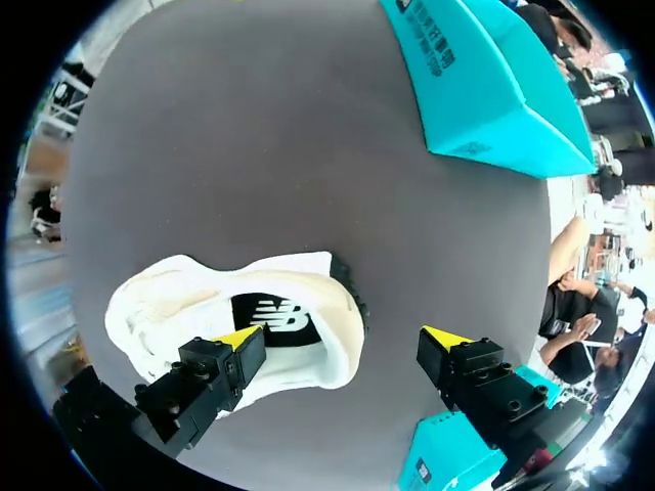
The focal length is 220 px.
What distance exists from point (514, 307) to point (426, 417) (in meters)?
0.246

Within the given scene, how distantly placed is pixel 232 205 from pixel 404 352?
259mm

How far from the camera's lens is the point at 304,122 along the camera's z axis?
0.194 m

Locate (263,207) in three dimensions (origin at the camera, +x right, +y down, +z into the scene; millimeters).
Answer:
(-77, -43, 197)

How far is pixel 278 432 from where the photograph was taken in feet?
0.735

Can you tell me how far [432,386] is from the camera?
261 mm

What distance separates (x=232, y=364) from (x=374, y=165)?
212mm

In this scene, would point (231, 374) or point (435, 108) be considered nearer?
point (231, 374)

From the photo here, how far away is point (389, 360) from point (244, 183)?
0.260 meters

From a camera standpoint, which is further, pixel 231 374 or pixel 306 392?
pixel 306 392

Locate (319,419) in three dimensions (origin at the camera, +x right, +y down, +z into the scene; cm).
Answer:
(-3.2, 23.5, 23.2)

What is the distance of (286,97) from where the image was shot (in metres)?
0.187

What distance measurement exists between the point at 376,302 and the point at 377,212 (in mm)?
96

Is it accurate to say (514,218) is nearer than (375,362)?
No

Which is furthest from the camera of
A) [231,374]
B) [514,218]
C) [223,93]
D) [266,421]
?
[514,218]

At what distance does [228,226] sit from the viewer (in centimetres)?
19.2

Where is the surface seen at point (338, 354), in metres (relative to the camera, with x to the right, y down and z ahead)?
(-0.002, 0.054, 0.104)

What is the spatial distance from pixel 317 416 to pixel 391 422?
0.405 ft

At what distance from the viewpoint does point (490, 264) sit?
10.05 inches

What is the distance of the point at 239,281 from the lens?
0.394 ft

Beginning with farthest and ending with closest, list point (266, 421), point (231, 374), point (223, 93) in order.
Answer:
point (266, 421), point (223, 93), point (231, 374)

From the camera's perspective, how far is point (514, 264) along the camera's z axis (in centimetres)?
26.8

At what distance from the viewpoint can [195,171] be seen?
178 mm
